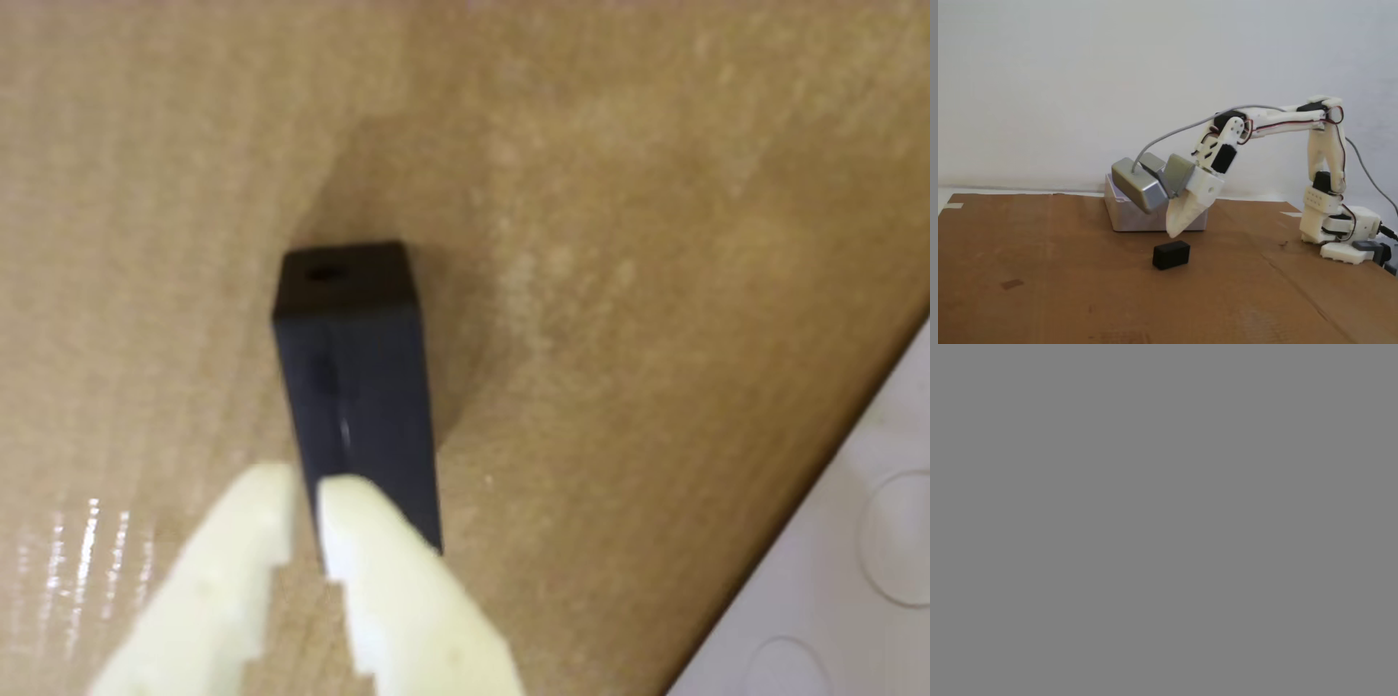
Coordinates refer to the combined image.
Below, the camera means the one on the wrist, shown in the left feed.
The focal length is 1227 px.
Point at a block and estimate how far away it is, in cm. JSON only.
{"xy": [359, 379], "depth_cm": 13.2}
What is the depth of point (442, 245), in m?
0.147
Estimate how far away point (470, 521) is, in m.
0.167
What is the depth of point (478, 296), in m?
0.150
